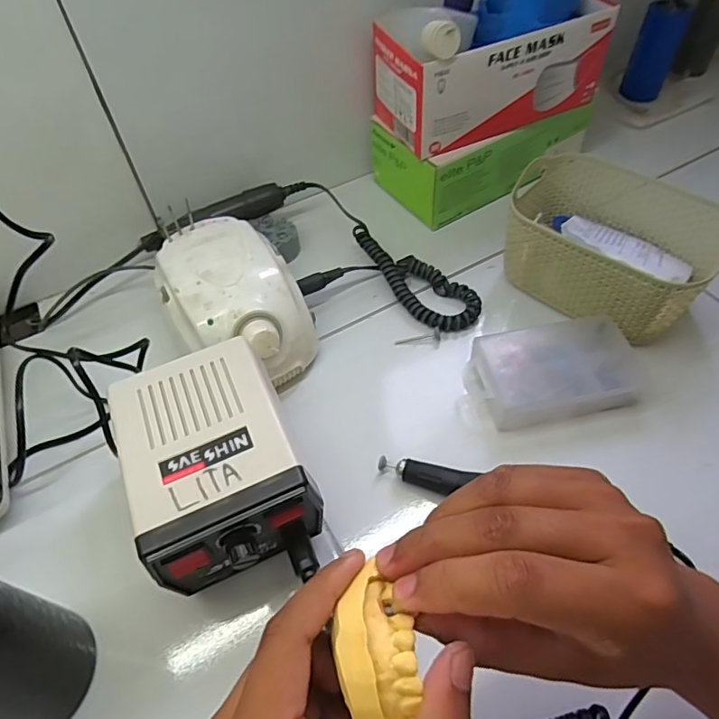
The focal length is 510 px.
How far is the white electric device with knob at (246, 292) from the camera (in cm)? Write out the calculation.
Opposite edges: (192, 224), (279, 386)
Real span ~ 15.5 cm
Span in pixels = sqrt((279 - 192)**2 + (386 - 224)**2) = 184 px
Distance from the camera = focal length * real span / span in pixels = 510 * 15.5 / 184 = 43.0 cm
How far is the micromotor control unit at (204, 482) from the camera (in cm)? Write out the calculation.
Opposite edges: (197, 351), (239, 573)
Real span ~ 14.9 cm
Span in pixels = sqrt((239 - 197)**2 + (573 - 351)**2) = 226 px
Distance from the camera = focal length * real span / span in pixels = 510 * 14.9 / 226 = 33.6 cm
